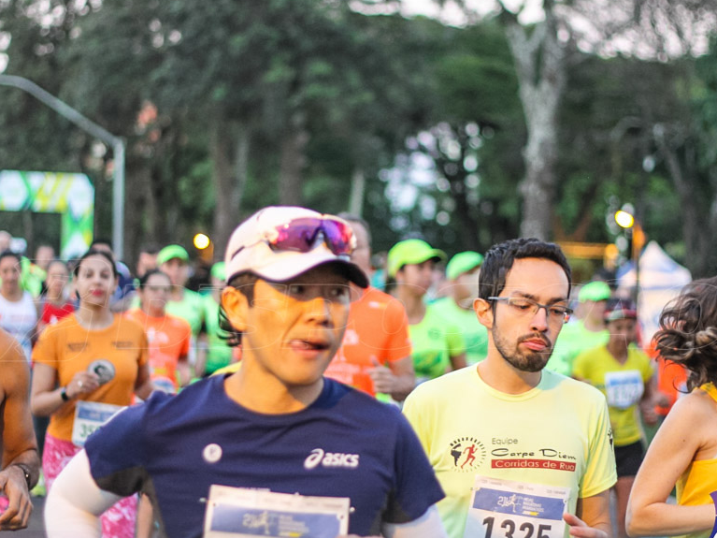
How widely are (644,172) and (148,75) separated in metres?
12.6

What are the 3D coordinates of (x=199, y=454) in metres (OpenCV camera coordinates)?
(-0.34, 0.40, 2.57)

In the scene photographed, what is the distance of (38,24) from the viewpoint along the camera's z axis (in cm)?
3371

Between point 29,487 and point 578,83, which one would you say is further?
point 578,83

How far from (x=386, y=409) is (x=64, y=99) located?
31.9 m

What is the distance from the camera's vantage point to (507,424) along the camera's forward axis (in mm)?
3764

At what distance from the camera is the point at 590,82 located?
39.6m

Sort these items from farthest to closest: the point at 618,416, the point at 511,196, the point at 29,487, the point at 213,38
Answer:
1. the point at 511,196
2. the point at 213,38
3. the point at 618,416
4. the point at 29,487

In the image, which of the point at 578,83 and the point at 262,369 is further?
the point at 578,83

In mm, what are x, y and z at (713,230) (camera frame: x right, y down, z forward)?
(9315, -1005, 31470)

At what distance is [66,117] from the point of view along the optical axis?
109ft

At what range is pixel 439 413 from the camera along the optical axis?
3857 mm

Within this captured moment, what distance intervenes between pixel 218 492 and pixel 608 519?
1608mm

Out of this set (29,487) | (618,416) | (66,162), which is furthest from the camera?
(66,162)

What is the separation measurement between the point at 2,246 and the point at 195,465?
9.09m

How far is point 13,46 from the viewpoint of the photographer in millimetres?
33648

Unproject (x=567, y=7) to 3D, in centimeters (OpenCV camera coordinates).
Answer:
(499, -622, 2865)

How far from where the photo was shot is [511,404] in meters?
3.81

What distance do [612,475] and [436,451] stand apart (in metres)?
0.56

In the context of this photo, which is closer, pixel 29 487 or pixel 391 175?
pixel 29 487

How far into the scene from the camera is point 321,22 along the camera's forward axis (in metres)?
28.3

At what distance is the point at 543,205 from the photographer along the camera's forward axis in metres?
23.3

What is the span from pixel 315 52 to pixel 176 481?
26678 millimetres
